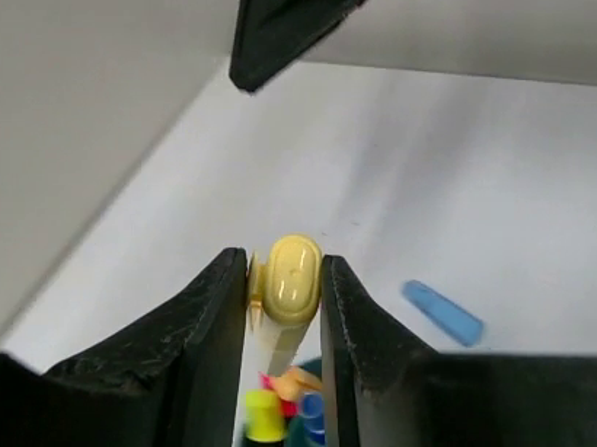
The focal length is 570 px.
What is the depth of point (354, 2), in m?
0.30
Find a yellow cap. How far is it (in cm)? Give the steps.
Pixel: (264, 406)
Endpoints: (264, 390), (266, 441)
Size in pixels = √((266 - 264)² + (441 - 390)²) = 51 px
True size ≈ 3.5 cm
Depth = focal length · true size / size in pixels = 570 · 3.5 / 51 = 39.1 cm
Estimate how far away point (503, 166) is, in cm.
63.1
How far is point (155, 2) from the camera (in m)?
0.74
